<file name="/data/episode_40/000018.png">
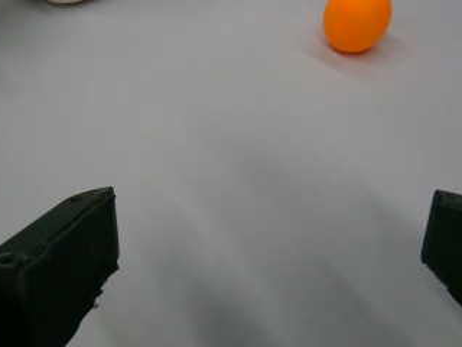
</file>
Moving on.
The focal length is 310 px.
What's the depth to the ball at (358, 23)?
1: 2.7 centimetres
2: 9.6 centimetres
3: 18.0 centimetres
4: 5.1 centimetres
3
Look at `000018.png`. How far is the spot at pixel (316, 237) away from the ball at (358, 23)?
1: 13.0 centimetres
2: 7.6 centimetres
1
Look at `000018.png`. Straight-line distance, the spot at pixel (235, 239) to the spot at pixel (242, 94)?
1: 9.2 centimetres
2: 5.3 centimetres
1
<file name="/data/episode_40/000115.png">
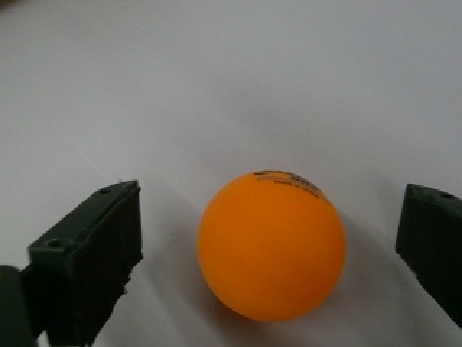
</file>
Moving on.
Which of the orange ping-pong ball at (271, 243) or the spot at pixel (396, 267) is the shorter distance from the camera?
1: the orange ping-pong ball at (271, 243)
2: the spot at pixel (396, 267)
1
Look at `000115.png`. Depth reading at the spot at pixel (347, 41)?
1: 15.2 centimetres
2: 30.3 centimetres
1
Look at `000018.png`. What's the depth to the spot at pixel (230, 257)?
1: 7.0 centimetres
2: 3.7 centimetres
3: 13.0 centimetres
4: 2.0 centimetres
3
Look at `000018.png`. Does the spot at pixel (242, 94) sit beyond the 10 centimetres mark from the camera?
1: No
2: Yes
2
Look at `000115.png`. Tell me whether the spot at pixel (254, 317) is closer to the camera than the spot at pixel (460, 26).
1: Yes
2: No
1
